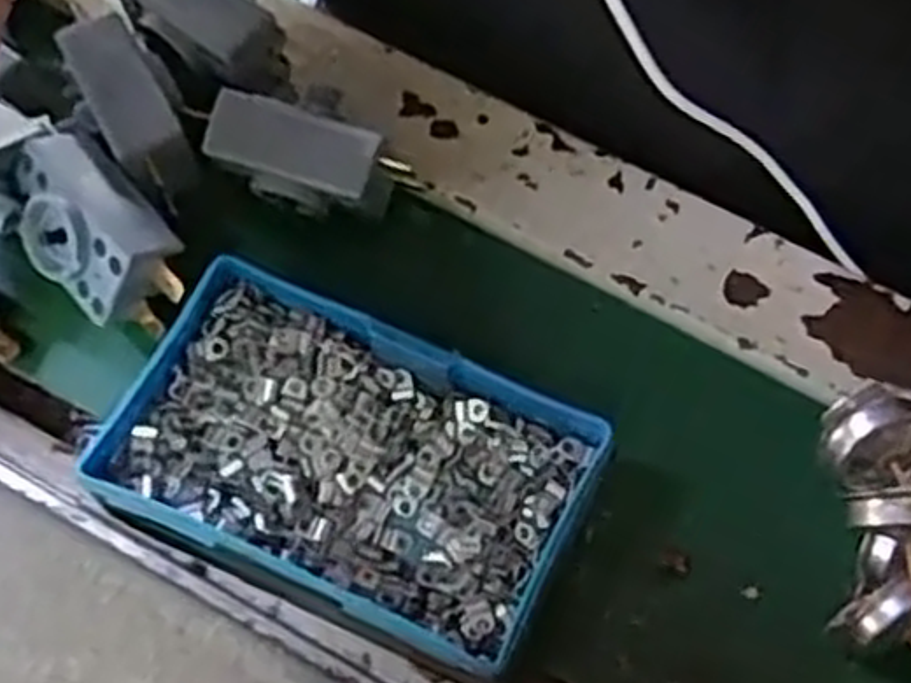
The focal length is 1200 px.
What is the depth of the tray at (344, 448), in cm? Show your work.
Edge pixels: (144, 366), (562, 560)
Physical size: about 12.0 cm
Apparent size = sqrt((562 - 144)^2 + (560 - 366)^2) = 461 px
Depth = focal length * physical size / apparent size = 1200 * 12.0 / 461 = 31.2 cm
